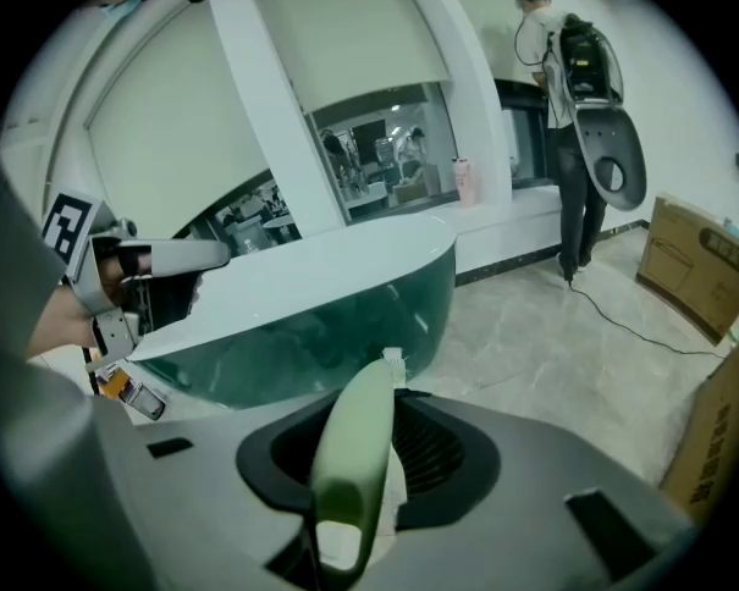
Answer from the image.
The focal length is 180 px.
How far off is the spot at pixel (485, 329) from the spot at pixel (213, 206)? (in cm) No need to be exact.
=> 181 cm
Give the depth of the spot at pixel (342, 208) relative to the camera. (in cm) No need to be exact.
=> 107 cm
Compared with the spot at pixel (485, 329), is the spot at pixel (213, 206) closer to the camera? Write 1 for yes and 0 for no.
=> 0
